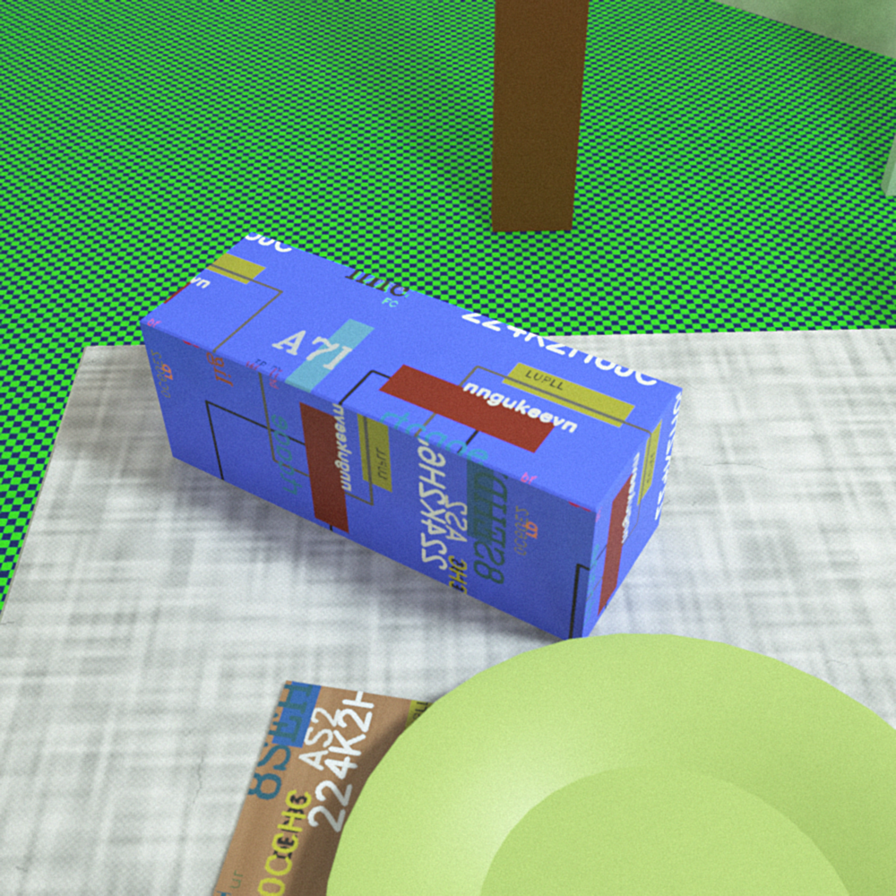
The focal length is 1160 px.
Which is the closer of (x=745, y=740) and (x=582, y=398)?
(x=745, y=740)

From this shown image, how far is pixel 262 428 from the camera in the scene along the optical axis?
43.2 cm

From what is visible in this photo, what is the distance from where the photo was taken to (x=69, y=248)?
2.189m

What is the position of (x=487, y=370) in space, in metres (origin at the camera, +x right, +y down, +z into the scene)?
(0.014, -0.027, 0.408)

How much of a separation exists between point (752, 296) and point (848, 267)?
209 millimetres

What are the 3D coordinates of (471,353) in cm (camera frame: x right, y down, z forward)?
(0.8, -3.4, 41.5)

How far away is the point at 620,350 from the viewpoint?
52.8 centimetres

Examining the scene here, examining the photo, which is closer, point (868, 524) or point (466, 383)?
point (466, 383)

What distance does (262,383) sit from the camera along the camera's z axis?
16.29 inches

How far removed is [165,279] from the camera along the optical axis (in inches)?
83.36

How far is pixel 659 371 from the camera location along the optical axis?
0.517 m

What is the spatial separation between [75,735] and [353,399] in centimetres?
14.6

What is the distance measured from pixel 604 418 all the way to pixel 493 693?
98 millimetres

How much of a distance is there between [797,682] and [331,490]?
177mm

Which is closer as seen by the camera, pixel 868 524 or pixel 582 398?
pixel 582 398

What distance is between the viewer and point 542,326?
200.8 centimetres

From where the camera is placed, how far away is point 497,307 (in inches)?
80.57
